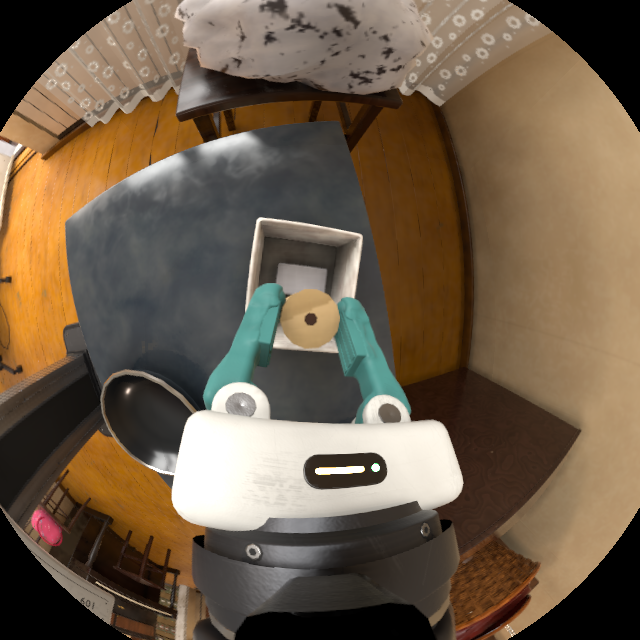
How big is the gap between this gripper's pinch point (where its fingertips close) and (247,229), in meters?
0.146

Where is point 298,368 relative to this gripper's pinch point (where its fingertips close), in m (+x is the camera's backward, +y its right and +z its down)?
(-0.132, -0.019, 0.063)

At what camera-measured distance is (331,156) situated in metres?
0.214

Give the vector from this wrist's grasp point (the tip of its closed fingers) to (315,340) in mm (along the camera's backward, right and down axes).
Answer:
(11, 4, 17)

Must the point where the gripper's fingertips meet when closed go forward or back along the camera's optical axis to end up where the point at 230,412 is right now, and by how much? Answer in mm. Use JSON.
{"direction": "back", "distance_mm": 65}

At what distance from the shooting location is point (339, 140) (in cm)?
21.1

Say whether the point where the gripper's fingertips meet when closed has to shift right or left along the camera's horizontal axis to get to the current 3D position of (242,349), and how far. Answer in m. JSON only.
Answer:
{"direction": "left", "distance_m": 0.023}

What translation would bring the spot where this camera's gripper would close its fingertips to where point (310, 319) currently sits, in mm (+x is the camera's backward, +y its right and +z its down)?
(13, 2, 6)

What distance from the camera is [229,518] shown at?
27mm

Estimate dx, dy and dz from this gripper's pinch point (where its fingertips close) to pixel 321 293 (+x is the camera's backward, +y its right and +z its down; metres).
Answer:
(0.012, 0.007, -0.007)

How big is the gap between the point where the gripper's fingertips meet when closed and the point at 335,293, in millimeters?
107

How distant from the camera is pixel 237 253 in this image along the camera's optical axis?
0.714 ft

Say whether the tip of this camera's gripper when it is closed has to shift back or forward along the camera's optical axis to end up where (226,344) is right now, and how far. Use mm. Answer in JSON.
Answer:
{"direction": "forward", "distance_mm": 111}

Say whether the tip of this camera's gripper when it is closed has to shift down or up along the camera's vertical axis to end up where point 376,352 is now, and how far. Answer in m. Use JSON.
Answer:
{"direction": "down", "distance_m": 0.021}

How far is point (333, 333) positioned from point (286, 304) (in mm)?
28

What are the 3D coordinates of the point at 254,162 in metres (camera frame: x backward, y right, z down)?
(-0.199, -0.073, -0.176)

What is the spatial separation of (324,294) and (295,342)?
0.028 meters

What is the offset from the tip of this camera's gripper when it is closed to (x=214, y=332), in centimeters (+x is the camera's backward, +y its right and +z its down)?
(-10.6, -11.0, 2.0)

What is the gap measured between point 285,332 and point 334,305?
28 millimetres

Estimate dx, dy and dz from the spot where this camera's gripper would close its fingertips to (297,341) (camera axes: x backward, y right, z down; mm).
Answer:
(13, -5, 17)
